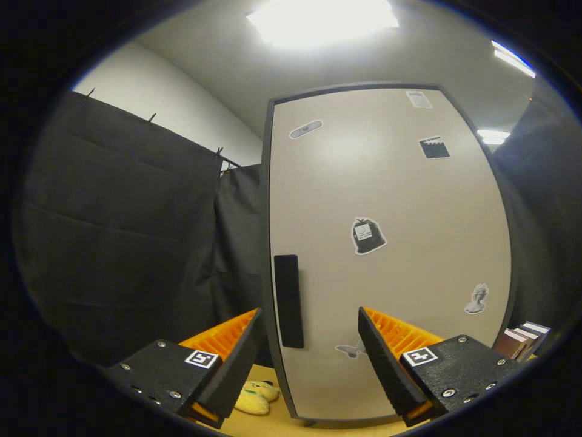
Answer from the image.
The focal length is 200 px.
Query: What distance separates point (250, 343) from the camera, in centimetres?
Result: 10 cm
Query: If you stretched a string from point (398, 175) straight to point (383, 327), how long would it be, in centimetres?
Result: 22 cm
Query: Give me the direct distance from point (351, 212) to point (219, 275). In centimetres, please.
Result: 99 cm
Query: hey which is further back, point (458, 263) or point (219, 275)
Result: Point (219, 275)
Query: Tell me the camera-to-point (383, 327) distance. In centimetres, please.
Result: 10 cm
